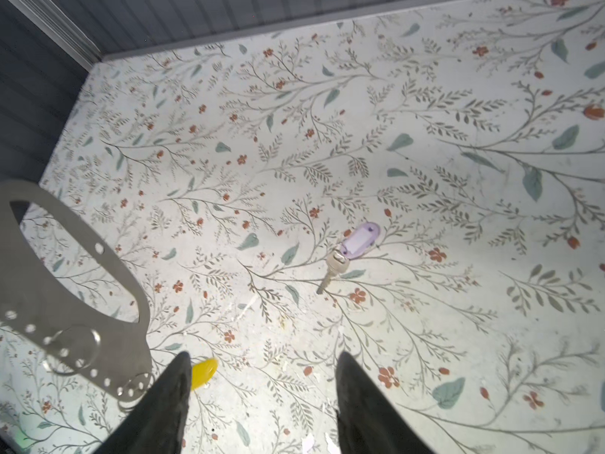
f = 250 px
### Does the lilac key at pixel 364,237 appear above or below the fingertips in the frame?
above

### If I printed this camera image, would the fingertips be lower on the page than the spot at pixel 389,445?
no

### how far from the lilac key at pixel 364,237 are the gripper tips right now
231 mm

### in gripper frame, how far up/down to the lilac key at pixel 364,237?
down 57 mm

